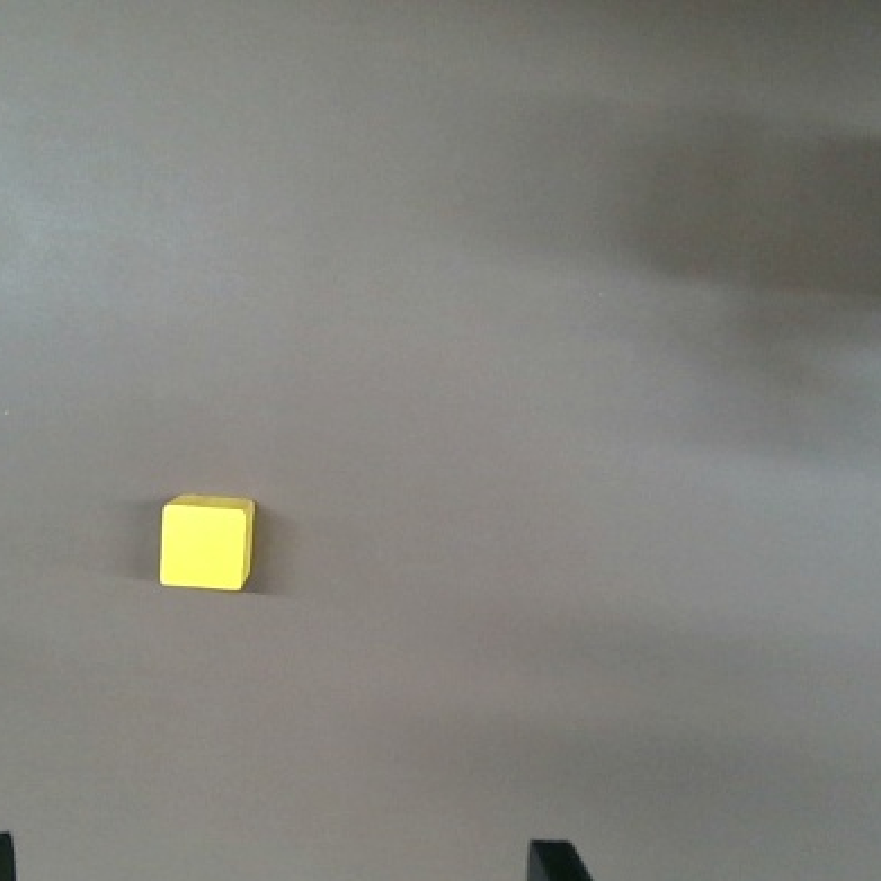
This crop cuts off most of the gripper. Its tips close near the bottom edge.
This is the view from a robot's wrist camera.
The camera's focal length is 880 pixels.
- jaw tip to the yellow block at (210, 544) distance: 36 cm
